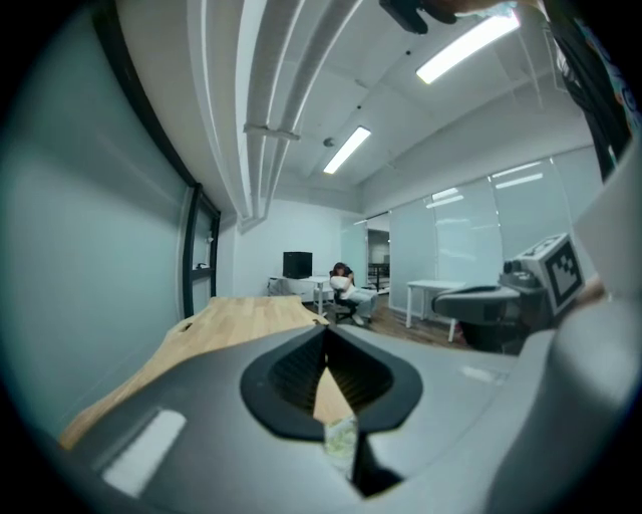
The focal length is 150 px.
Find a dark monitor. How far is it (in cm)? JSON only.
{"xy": [297, 263], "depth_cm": 275.2}
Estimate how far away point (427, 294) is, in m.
2.504
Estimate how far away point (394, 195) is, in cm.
351.8
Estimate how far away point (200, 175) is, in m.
1.066
